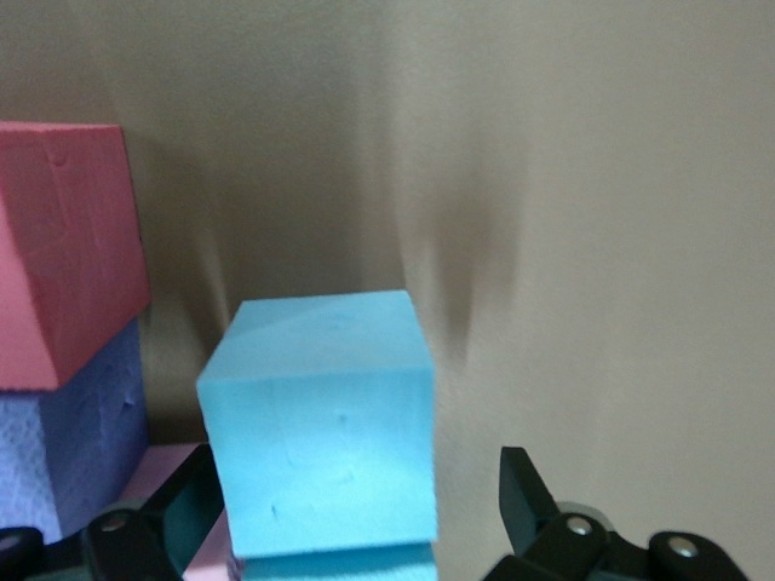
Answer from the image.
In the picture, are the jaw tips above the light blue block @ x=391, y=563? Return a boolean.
True
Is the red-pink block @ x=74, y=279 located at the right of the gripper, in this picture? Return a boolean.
False
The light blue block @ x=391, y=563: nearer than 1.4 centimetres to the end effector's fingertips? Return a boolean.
False
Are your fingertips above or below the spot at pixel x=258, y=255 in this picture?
Below
